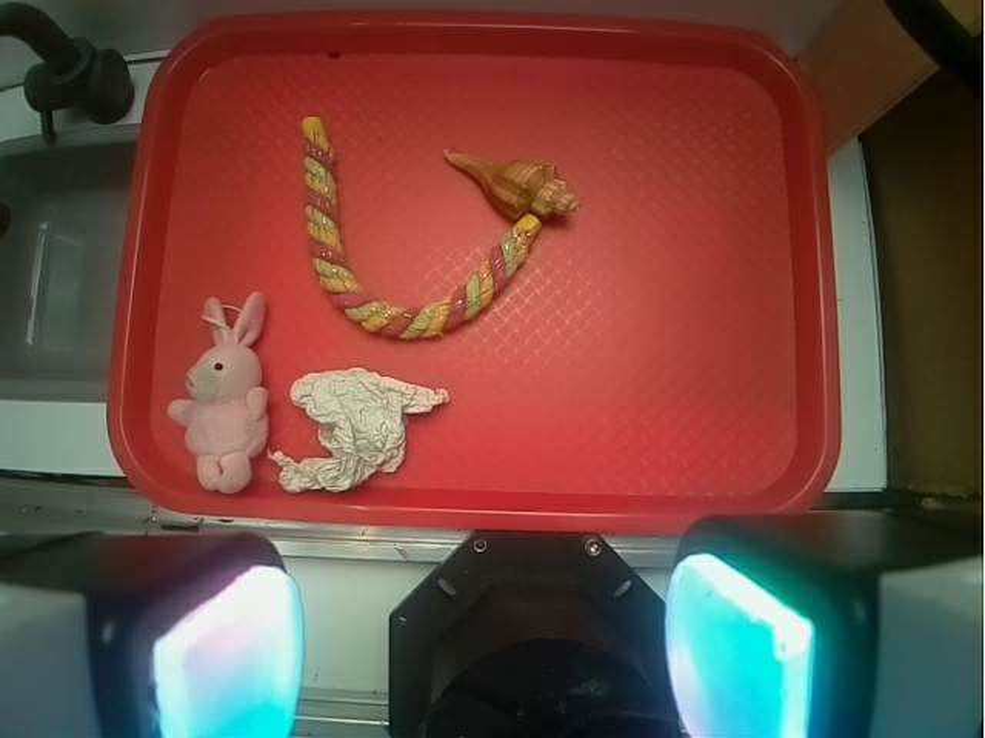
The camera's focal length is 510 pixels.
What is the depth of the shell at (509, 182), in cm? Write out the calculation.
True size: about 2.9 cm
Endpoints: (505, 215), (512, 160)
Size in pixels = sqrt((512 - 505)^2 + (215 - 160)^2) = 55 px
Distance from the camera = focal length * true size / size in pixels = 510 * 2.9 / 55 = 26.9 cm
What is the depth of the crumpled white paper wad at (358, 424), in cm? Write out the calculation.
True size: about 6.3 cm
Endpoints: (341, 491), (373, 372)
Size in pixels = sqrt((373 - 341)^2 + (491 - 372)^2) = 123 px
Distance from the camera = focal length * true size / size in pixels = 510 * 6.3 / 123 = 26.1 cm
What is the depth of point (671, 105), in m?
0.303
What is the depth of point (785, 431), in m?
0.283
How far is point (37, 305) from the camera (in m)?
0.315
